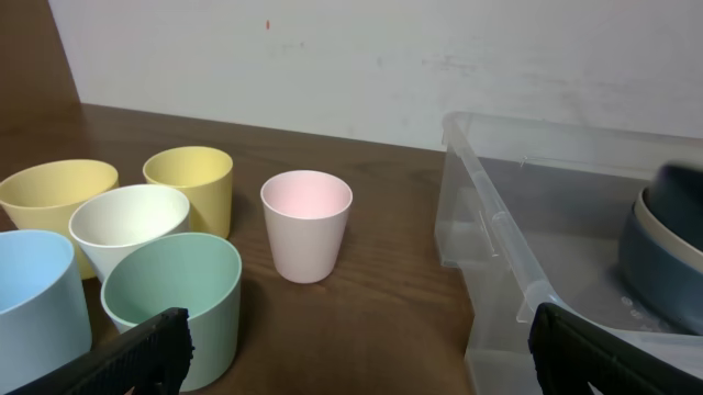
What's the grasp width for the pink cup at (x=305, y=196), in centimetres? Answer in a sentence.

A gripper closing on the pink cup at (x=305, y=196) needs an opening of about 6.7 cm.

